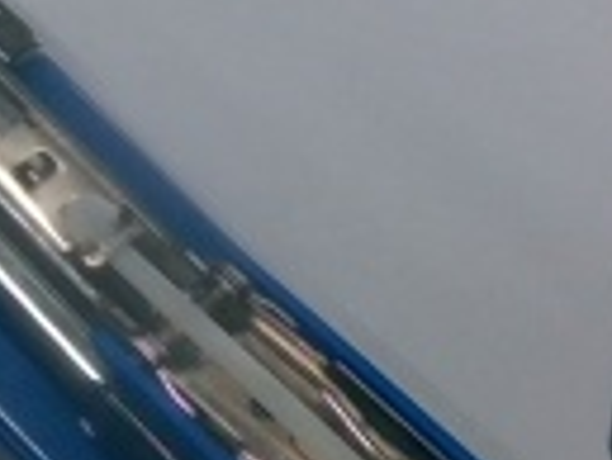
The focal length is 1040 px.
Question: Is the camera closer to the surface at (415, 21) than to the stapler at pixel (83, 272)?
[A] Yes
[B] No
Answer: B

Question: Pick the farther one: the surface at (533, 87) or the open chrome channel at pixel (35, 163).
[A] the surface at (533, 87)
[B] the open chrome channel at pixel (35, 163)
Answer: A

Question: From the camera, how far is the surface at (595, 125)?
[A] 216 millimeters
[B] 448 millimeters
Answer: A

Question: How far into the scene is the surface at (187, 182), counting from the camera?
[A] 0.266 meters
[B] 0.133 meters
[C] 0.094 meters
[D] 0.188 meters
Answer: D

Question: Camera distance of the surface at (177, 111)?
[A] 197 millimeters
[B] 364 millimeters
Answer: A

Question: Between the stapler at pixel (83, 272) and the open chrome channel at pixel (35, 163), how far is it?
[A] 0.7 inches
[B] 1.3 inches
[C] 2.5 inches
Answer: A

